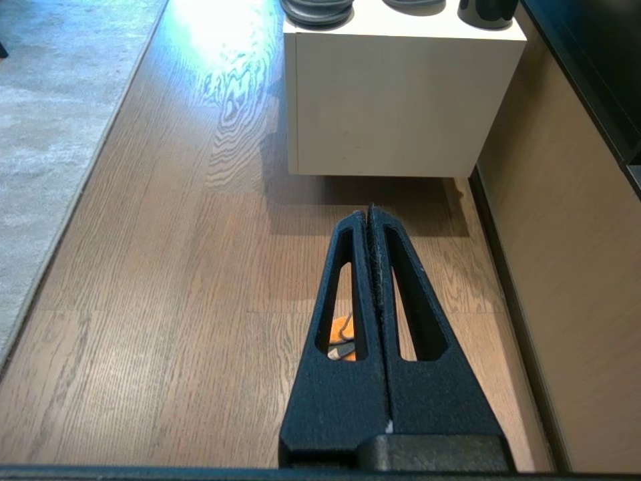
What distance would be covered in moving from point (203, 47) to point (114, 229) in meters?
0.742

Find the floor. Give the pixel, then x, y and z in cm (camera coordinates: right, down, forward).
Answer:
[171, 288], at (-29.3, 9.3, 84.1)

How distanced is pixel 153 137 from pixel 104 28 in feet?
1.960

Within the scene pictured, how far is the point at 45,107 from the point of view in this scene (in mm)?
1149

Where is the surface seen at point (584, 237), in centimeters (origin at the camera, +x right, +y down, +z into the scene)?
(38.0, -0.5, 60.0)

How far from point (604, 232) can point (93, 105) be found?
1.218 meters

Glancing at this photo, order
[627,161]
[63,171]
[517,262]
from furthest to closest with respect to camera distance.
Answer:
[63,171] > [517,262] > [627,161]

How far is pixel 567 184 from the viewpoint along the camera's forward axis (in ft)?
2.101

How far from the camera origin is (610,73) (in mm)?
560

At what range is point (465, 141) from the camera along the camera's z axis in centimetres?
81.8

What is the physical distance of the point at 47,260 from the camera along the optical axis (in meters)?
0.862

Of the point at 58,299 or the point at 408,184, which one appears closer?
the point at 58,299

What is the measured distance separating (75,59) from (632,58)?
140.8 cm

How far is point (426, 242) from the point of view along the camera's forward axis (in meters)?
0.931

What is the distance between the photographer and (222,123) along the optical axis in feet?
3.758

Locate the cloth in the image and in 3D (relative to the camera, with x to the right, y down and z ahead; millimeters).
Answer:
(340,337), at (36, 173, 769)

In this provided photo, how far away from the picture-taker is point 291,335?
0.791 metres

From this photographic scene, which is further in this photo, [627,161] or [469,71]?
[469,71]

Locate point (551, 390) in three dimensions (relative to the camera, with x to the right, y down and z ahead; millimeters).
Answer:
(377, 245, 682)
